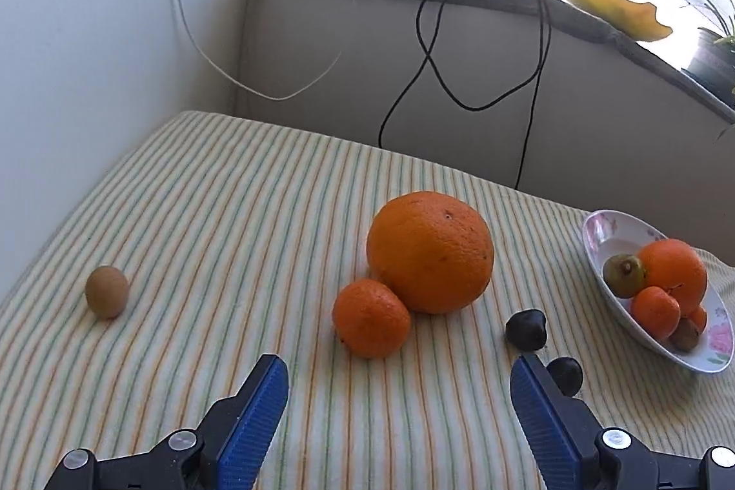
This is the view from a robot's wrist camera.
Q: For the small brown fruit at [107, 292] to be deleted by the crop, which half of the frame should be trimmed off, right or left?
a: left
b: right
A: a
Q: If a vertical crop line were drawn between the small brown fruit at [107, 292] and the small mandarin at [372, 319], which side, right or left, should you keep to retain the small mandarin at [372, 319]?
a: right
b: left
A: a
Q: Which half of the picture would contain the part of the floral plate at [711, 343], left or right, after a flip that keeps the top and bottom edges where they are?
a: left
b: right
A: a
